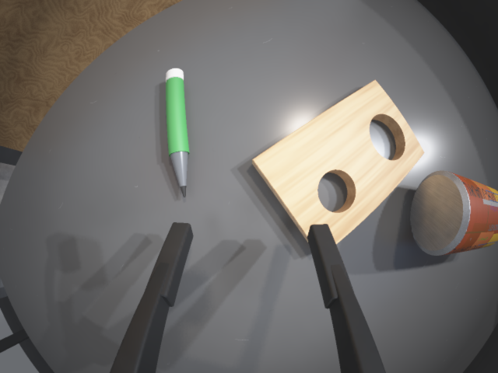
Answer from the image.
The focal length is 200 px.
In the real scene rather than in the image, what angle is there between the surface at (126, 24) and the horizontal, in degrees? 90°
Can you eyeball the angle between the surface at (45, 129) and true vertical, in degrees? 90°
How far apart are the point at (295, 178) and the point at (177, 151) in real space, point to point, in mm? 81 mm
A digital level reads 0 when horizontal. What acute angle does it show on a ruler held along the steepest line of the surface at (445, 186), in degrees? 90°
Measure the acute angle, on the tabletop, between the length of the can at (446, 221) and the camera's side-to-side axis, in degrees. 7°
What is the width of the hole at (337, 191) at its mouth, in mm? 30 mm
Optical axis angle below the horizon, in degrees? 85°
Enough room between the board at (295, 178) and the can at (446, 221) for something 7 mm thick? Yes
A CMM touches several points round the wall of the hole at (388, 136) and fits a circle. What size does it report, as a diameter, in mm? 40 mm
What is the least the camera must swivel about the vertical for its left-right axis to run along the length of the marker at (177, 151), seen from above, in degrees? 80°
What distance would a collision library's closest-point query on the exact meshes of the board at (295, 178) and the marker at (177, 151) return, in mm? 45 mm
